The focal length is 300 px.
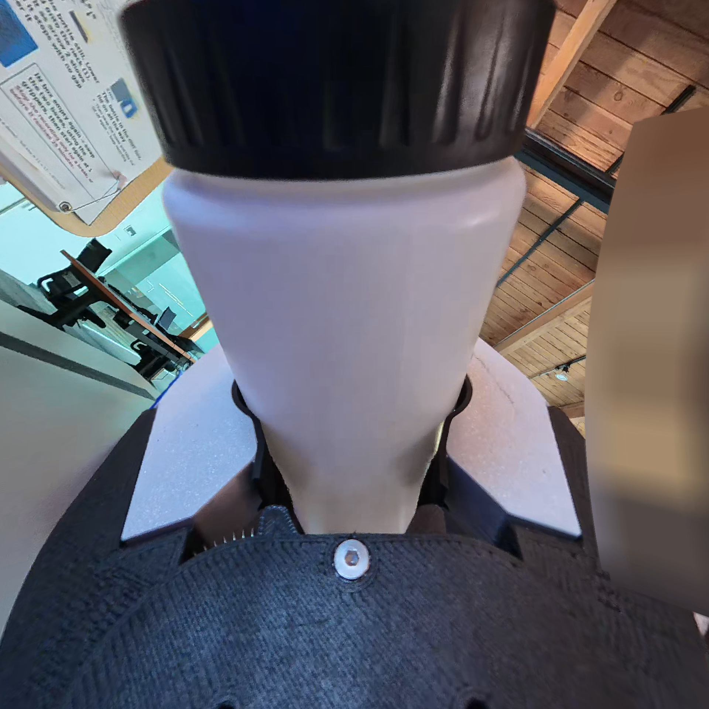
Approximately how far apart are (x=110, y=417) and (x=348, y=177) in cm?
51.3

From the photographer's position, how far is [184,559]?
0.176 feet

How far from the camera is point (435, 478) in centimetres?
7.8

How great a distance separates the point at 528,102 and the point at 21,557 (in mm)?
280

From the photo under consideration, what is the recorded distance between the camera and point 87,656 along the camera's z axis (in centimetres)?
4.2

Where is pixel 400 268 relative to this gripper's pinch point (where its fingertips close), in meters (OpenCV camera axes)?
(0.008, -0.004, -0.096)

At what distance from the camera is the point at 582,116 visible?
191.2 centimetres

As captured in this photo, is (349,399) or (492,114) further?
(349,399)

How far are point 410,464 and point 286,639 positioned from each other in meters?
0.053

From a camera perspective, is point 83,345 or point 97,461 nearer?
point 97,461

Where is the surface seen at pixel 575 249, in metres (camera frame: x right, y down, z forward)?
(1.896, -0.901, 2.552)

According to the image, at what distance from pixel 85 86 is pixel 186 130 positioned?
44.2 centimetres

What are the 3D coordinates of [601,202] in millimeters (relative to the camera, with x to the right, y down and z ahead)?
(1571, -970, 1893)

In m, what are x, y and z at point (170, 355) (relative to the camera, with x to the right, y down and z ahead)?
(-1.650, 0.008, 2.672)

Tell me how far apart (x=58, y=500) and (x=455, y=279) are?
30.5cm

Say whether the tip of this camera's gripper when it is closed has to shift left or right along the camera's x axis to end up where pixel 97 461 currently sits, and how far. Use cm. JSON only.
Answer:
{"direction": "left", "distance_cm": 25.3}

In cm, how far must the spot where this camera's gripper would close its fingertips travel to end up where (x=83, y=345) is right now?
75.6

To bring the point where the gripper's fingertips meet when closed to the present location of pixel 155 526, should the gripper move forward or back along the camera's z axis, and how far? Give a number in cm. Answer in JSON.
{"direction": "back", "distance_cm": 8.6}

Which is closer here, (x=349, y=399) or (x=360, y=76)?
(x=360, y=76)

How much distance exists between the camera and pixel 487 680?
0.038 meters

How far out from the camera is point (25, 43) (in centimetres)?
25.7

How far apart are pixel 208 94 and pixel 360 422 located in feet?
0.200

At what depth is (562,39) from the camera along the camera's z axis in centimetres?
170.8

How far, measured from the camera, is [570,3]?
1.599 m

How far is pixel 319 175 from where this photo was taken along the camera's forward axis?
0.136 feet

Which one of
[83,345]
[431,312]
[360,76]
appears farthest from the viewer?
[83,345]

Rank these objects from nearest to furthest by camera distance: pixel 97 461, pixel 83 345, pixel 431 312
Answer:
pixel 431 312 < pixel 97 461 < pixel 83 345
